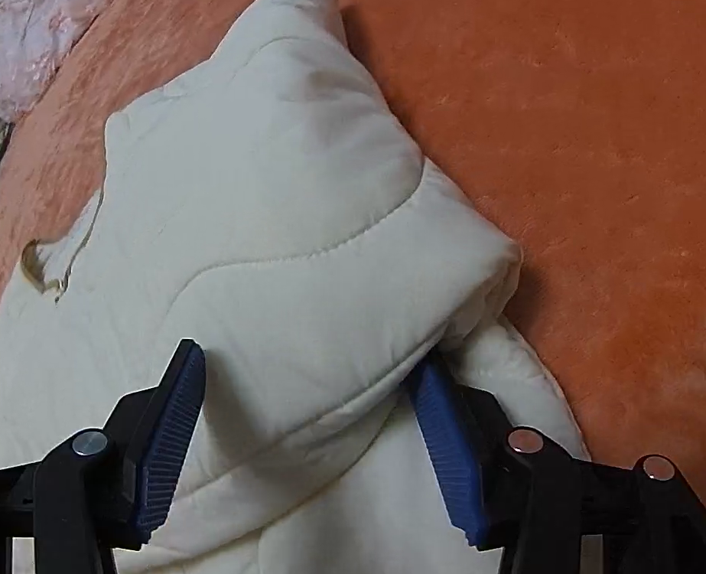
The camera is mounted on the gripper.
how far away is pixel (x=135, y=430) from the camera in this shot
3.2 inches.

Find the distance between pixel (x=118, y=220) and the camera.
9.6 inches.

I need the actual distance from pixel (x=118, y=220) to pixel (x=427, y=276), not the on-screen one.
8.2 inches.

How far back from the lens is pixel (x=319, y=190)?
4.7 inches.

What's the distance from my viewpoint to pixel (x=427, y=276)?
4.1 inches.

